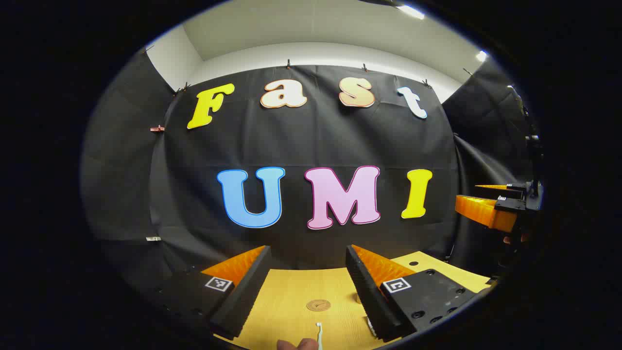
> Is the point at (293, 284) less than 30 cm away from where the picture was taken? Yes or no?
no
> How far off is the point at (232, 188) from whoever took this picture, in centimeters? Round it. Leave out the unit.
65
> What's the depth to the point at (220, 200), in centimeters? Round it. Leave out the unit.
65
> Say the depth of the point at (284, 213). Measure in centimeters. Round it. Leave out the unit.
67
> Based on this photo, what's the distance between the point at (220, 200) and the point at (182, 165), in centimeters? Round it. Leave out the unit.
35
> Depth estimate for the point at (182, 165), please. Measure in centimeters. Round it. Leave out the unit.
65
